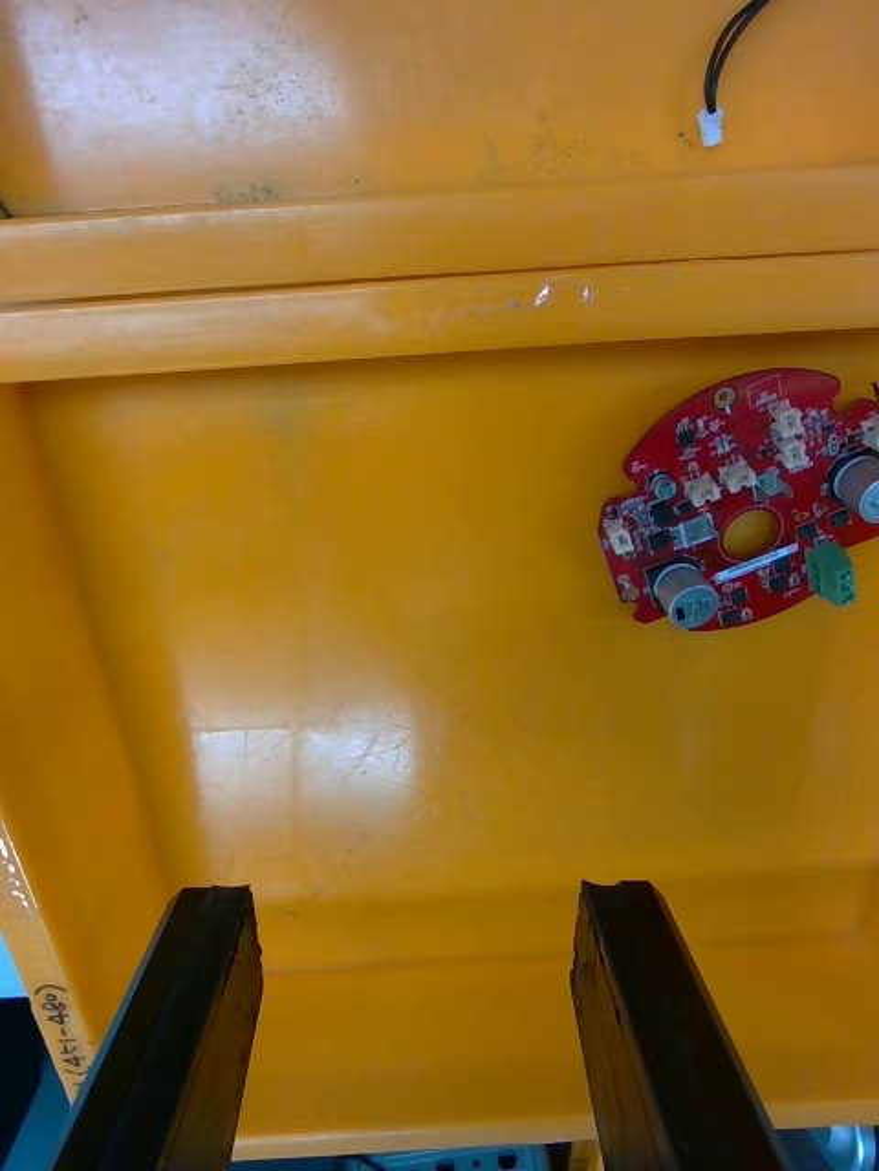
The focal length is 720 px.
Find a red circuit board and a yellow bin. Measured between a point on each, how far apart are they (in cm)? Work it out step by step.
Red circuit board: at (737, 421), depth ~ 20.8 cm
Yellow bin: at (312, 416), depth ~ 22.0 cm
Difference across the image ~ 12.5 cm
Depth difference = 22.0 - 20.8 = 1.2 cm
Straight-line distance = sqrt(difference across the image**2 + depth difference**2) = sqrt(12.5**2 + 1.2**2) = 12.6 cm
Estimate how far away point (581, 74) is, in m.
0.186
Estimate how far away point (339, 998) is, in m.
0.307
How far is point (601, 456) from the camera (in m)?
0.226
